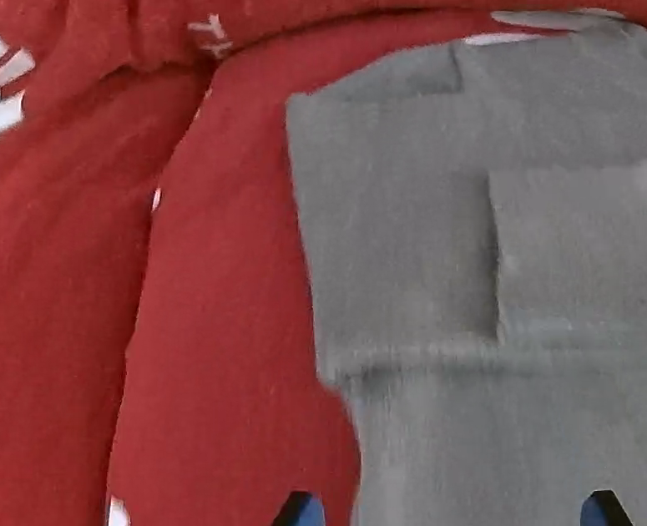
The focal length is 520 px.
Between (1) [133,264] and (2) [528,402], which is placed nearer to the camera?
(2) [528,402]

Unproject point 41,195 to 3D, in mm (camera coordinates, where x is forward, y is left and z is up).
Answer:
(334, 208, 57)

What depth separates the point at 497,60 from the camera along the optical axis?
26.2 cm

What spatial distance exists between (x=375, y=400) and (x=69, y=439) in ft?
0.629

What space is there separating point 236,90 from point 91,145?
4.44 inches

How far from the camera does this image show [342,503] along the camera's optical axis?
0.197 meters

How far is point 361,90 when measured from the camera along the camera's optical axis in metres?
0.276

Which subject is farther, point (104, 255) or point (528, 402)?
point (104, 255)

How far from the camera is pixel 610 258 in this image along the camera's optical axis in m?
0.195

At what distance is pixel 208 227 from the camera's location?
0.958ft

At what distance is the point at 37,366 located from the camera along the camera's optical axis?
0.286m

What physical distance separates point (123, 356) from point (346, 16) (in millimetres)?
252

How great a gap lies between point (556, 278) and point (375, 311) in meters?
0.077

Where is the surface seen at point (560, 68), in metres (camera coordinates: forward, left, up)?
(0.251, -0.123, 0.114)

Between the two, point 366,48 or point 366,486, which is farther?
point 366,48

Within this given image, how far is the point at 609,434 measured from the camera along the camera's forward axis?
0.169 metres

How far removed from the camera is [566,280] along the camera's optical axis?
7.71 inches

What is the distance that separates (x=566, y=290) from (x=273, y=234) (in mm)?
148

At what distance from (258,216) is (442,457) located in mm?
159

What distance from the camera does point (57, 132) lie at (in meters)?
0.351

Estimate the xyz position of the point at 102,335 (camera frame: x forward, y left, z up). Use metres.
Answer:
(0.291, 0.136, -0.037)
